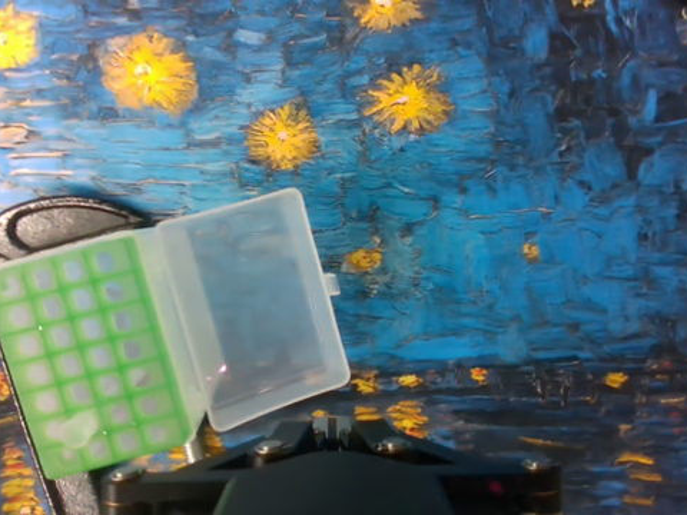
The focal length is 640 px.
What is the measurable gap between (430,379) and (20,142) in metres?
0.35

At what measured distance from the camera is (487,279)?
1.605 ft

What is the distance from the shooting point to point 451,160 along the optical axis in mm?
478

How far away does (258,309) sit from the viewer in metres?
0.49

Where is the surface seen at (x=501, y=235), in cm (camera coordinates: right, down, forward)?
(11.9, -1.7, 48.5)

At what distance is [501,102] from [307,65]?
14.5 centimetres

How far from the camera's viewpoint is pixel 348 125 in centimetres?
47.5

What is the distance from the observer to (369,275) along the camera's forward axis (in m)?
0.49

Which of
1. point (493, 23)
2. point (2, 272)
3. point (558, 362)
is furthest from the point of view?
point (558, 362)

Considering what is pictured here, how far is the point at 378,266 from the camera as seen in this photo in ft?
1.60

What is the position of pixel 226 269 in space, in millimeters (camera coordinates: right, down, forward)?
(-87, 9, 483)

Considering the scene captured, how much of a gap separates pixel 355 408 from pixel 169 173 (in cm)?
22.7

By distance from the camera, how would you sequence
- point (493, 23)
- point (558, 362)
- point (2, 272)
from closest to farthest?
point (2, 272), point (493, 23), point (558, 362)

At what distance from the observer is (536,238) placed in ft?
1.59

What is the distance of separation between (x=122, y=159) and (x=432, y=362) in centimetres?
27.8

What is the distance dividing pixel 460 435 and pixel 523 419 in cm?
5.0

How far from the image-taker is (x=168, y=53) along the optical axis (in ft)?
1.54

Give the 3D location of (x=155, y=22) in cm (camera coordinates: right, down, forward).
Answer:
(-13.6, -17.0, 46.7)

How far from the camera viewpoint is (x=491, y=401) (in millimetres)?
500

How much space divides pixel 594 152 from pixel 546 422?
20.9cm

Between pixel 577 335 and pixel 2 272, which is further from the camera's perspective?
pixel 577 335

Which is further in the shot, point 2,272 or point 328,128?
point 328,128
